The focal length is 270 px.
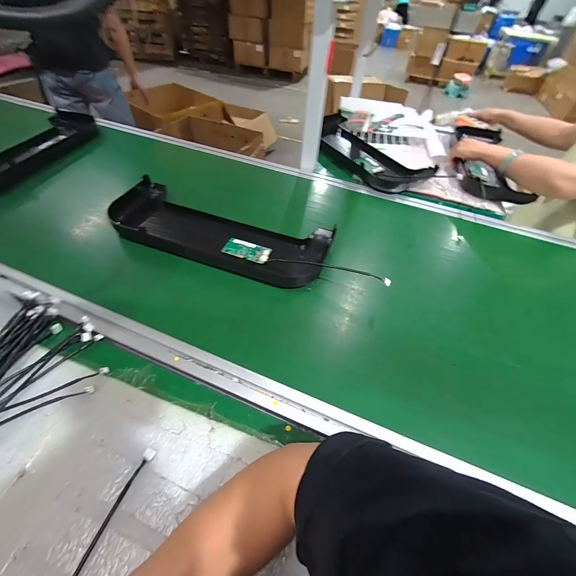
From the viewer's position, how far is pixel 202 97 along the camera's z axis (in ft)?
6.657

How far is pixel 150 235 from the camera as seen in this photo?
1.819 ft

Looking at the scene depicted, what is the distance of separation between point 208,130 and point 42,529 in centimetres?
209.6

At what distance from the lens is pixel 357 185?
2.669 feet

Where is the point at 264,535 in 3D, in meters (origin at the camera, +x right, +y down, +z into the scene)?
(-0.021, 0.221, 0.243)

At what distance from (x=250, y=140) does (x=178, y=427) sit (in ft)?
5.553

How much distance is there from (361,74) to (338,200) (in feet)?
2.990

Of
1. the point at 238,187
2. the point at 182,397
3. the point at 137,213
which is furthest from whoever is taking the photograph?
the point at 238,187

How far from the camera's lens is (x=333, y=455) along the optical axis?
234 millimetres

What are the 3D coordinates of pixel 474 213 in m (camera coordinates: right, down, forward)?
(0.519, -0.208, 0.753)

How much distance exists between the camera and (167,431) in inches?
13.69

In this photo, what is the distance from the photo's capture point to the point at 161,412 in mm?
363

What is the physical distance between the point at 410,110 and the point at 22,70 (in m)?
2.150

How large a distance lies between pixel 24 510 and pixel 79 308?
26.6cm

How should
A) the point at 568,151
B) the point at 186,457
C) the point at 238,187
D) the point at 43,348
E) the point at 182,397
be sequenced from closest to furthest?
1. the point at 186,457
2. the point at 182,397
3. the point at 43,348
4. the point at 238,187
5. the point at 568,151

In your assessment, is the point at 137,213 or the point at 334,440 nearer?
the point at 334,440

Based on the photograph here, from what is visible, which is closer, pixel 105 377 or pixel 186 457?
pixel 186 457

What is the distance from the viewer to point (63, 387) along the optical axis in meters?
0.367

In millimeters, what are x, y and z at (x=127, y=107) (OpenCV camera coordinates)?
(-945, -1062, 1595)

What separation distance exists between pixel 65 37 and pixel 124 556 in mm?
2105

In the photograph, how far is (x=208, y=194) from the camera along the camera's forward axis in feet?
2.471

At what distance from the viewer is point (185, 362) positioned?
16.73 inches

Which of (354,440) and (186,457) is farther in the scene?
(186,457)
